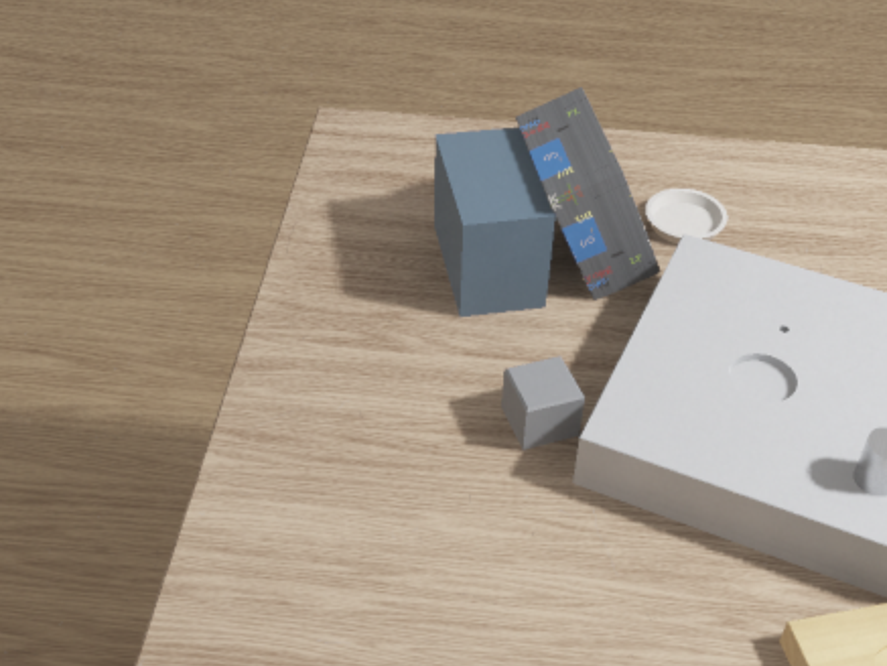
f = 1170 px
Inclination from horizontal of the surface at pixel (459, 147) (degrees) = 0
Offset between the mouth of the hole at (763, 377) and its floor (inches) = 0.2
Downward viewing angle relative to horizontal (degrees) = 44
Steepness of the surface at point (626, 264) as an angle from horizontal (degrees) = 90
